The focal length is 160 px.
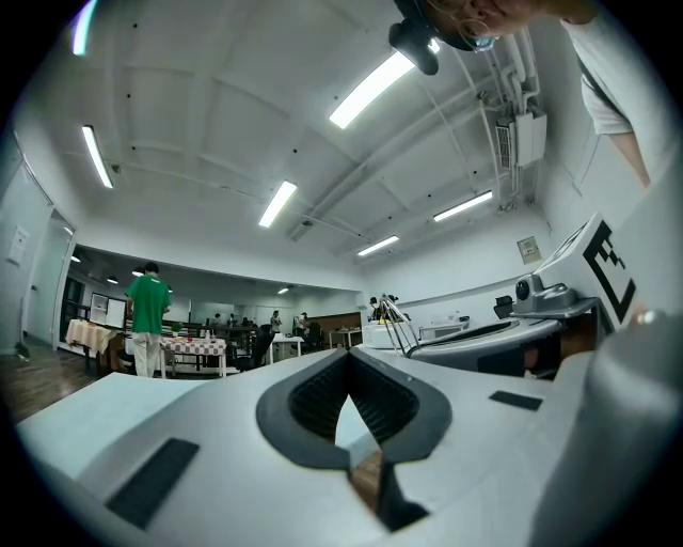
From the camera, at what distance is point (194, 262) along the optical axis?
2602mm

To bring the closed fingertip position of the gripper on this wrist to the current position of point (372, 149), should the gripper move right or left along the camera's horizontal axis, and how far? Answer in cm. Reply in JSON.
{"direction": "right", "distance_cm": 45.3}

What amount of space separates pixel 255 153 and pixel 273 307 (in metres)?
4.503

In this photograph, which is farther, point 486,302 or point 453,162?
point 486,302

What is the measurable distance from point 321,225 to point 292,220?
731mm

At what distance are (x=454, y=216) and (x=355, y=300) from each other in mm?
3972

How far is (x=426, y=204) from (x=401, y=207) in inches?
21.97

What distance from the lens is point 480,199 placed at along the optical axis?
220.2 cm

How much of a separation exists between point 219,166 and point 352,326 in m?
5.687

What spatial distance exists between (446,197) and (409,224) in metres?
1.120

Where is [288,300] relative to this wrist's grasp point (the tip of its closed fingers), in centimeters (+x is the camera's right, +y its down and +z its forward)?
(-190.8, 98.5, 524.7)

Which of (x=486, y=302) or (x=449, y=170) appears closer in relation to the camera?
(x=449, y=170)

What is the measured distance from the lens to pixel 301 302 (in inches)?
218.36

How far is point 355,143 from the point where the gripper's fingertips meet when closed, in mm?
2811

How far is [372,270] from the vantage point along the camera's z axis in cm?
549.8

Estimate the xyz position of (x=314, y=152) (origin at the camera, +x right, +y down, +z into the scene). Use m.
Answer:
(-0.474, -1.913, 2.241)

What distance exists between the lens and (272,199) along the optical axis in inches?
83.63

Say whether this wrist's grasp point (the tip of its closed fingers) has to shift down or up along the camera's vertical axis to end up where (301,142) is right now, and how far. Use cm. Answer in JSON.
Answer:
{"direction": "up", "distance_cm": 202.3}

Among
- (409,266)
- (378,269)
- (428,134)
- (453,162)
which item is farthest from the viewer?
(378,269)

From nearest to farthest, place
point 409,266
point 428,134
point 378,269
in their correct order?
point 428,134 < point 409,266 < point 378,269

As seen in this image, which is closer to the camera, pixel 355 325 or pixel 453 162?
pixel 453 162

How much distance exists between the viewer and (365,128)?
6.109 feet

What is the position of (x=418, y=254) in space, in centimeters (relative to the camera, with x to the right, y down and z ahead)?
(217.9, -46.2, 442.1)

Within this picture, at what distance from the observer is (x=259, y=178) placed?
2592 mm

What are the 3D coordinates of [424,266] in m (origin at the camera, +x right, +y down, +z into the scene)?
(2.268, -0.117, 4.272)

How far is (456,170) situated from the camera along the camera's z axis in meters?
2.396

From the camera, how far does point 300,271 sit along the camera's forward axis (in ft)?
14.192
